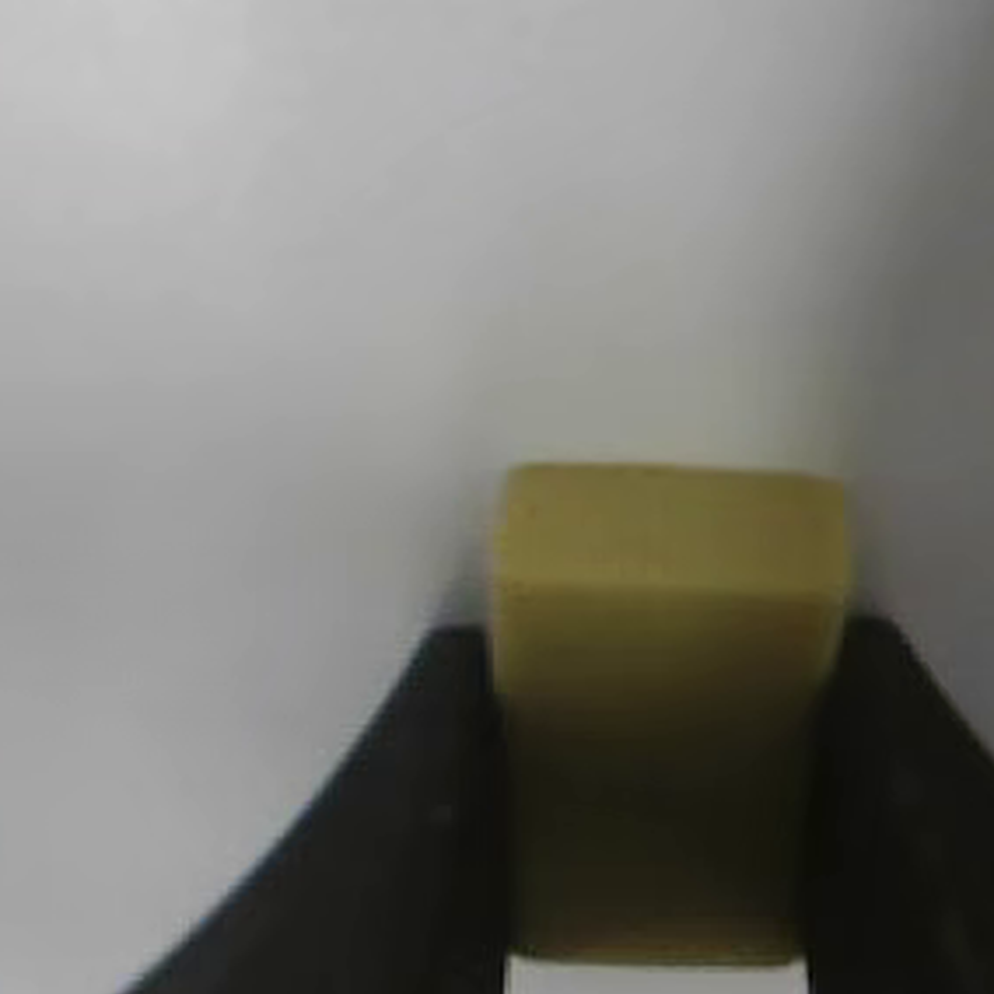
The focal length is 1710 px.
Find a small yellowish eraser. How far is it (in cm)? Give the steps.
Pixel: (659, 701)
Endpoints: (502, 711), (807, 718)
Apparent span = √((807 - 502)² + (718 - 711)²) = 305 px
Real span ≈ 1.9 cm
Distance = focal length · real span / apparent span = 1710 · 1.9 / 305 = 10.7 cm
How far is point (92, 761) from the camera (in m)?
0.116
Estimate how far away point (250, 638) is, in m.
0.110
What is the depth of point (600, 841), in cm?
11.1
